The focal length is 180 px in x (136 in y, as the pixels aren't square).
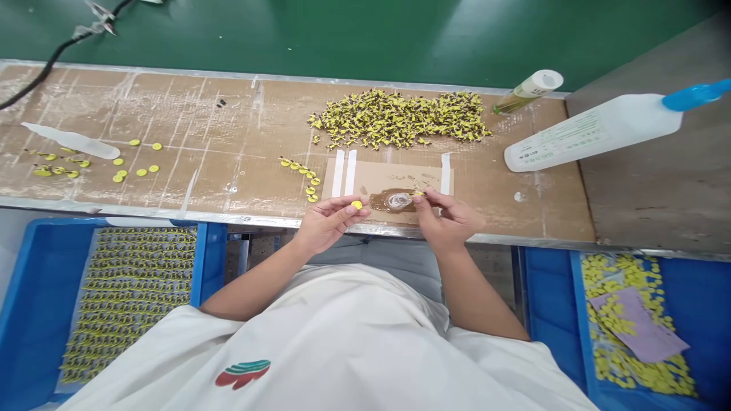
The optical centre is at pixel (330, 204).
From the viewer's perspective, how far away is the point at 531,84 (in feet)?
0.98

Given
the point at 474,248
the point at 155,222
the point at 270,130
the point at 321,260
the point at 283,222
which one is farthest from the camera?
the point at 474,248

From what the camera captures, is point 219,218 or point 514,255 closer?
point 219,218

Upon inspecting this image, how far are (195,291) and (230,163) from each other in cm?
39.2

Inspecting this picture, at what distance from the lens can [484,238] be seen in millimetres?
321

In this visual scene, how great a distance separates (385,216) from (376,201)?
39mm

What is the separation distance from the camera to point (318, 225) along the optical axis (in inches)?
10.16

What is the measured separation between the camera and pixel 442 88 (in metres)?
0.38

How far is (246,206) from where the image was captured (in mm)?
334

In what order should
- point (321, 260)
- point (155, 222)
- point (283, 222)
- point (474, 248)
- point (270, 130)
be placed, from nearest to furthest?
point (283, 222) → point (270, 130) → point (321, 260) → point (155, 222) → point (474, 248)

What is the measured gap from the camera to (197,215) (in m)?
0.33

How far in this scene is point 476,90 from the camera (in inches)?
15.02

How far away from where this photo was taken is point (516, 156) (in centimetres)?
32.4

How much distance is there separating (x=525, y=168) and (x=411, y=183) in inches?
7.85

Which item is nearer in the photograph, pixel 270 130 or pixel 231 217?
pixel 231 217

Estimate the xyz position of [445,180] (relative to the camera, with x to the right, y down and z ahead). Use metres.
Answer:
(0.217, -0.060, 0.338)

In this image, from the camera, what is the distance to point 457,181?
0.34m

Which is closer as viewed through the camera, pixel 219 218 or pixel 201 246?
pixel 219 218

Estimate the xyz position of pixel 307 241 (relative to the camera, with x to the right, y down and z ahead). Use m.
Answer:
(-0.034, 0.073, 0.266)

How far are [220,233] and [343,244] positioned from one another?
37.3 cm

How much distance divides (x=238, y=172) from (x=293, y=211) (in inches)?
5.89

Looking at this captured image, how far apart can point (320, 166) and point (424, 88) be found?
0.32m

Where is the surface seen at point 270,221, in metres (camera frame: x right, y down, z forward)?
(-0.112, 0.041, 0.330)
